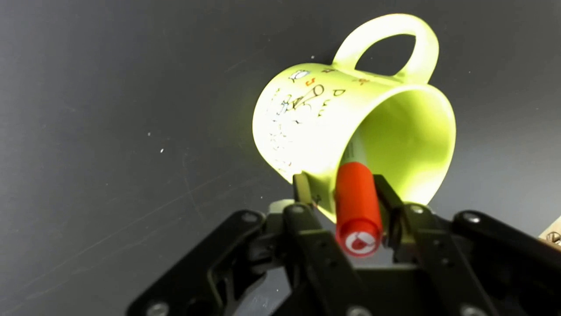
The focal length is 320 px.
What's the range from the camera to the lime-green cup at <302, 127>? 0.173 m
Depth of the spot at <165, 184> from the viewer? 0.216 m
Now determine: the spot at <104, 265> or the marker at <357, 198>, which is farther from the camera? the spot at <104, 265>
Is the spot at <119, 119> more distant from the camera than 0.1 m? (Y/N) Y
